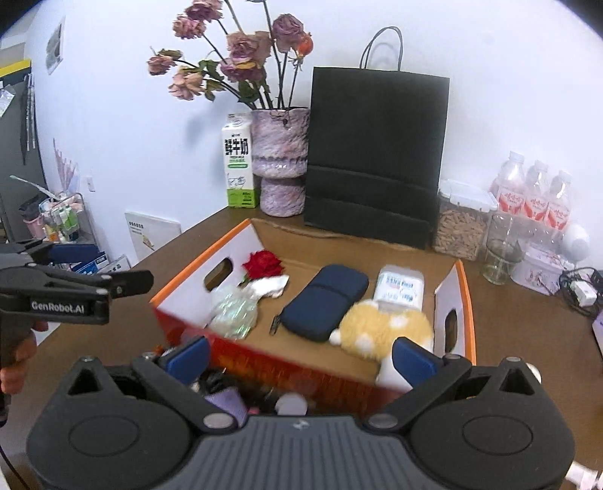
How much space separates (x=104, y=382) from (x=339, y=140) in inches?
19.98

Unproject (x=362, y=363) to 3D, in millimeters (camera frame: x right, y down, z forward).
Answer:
(68, 102, 298)

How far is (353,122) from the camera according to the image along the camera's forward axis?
1.449 ft

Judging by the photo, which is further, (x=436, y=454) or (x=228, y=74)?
(x=228, y=74)

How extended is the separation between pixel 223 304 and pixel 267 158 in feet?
1.15

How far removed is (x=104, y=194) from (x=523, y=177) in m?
1.66

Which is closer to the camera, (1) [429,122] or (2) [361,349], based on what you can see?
(2) [361,349]

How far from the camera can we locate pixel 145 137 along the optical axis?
32.73 inches

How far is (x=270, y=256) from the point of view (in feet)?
1.33

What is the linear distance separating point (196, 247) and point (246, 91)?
0.33 metres

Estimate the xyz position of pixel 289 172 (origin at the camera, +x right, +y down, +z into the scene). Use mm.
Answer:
(-25, -203, 545)

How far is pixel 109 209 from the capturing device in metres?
1.20

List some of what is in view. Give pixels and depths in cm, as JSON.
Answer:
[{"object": "orange-rimmed cardboard box", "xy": [467, 302], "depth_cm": 27.1}, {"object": "white bottle", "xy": [401, 287], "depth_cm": 33.9}, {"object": "navy pouch", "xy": [326, 302], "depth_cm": 34.1}, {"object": "yellow plush toy", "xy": [384, 328], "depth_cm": 27.3}]

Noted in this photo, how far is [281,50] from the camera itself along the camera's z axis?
1.188ft

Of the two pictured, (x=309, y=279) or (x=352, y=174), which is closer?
(x=309, y=279)

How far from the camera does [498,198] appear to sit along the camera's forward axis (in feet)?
1.40

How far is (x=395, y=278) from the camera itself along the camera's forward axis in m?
0.35

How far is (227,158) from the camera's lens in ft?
1.98
